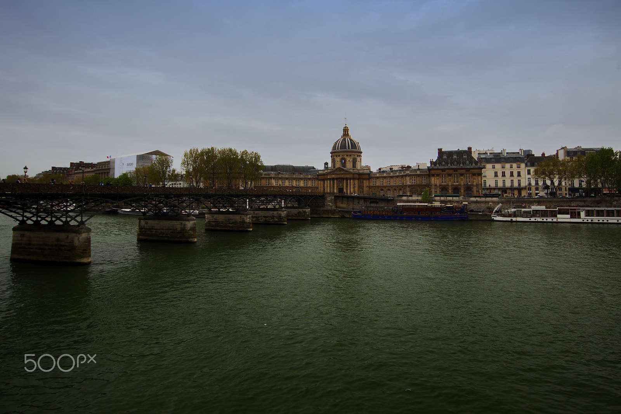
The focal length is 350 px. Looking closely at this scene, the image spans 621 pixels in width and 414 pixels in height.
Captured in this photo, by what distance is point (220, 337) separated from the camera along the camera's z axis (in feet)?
47.8

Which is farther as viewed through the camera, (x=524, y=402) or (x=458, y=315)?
(x=458, y=315)

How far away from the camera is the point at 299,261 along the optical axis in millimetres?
29938

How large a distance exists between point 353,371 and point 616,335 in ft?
39.6

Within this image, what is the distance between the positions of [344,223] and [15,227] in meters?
52.2

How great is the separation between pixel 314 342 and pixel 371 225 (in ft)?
177

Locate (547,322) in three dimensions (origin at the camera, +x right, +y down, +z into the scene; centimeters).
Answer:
(1118, 546, 1638)

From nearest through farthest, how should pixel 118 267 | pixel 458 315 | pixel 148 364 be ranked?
pixel 148 364
pixel 458 315
pixel 118 267

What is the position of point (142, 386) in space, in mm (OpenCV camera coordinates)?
(-5331, 5675, 11000)

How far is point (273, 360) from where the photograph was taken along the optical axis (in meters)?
12.7

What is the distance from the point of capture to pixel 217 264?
94.0ft

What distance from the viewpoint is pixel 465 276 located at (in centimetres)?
2508

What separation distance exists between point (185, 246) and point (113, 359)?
25704 millimetres

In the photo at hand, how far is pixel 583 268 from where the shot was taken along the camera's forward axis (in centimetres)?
2739

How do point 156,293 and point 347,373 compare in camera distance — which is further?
point 156,293

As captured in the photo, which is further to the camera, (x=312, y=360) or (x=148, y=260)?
(x=148, y=260)

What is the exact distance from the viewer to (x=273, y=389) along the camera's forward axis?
11.0 m

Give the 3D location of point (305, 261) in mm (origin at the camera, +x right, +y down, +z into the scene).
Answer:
(-421, 4734, 30141)

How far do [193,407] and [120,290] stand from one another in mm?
13530

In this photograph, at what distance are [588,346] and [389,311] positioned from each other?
8.12 metres

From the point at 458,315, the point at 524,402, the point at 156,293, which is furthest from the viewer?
the point at 156,293

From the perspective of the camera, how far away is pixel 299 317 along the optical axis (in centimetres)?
1694

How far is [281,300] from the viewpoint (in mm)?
19375
